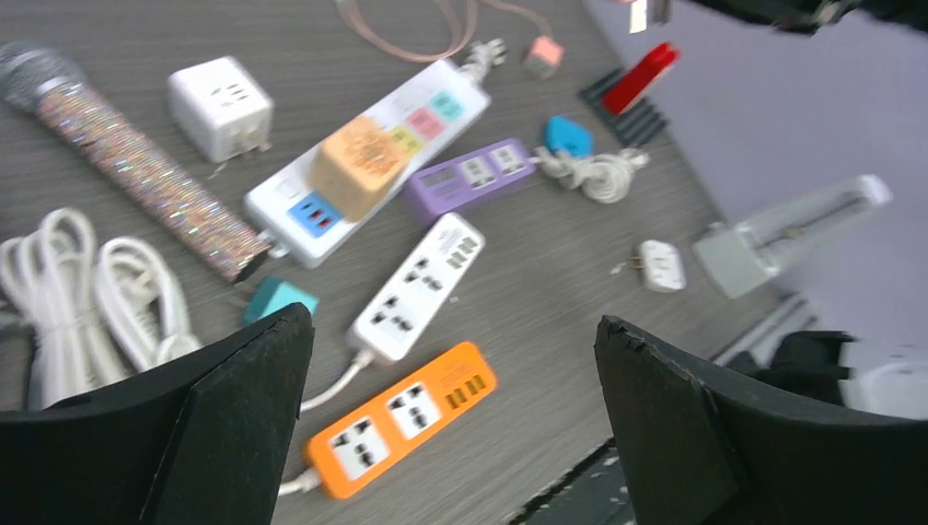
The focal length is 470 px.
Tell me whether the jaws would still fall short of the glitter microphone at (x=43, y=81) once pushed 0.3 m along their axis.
No.
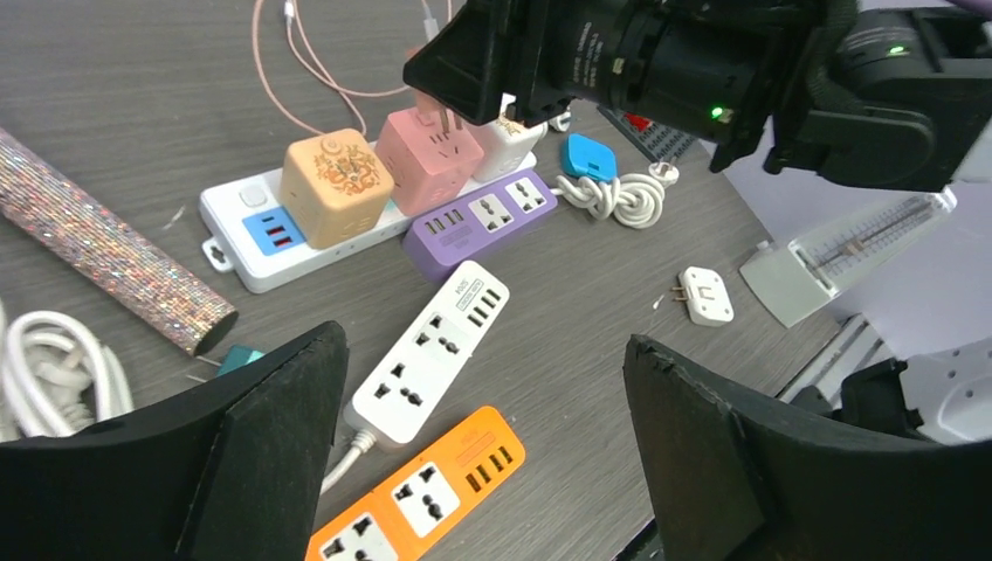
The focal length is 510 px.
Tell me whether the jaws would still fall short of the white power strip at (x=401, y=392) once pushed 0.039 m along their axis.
Yes.
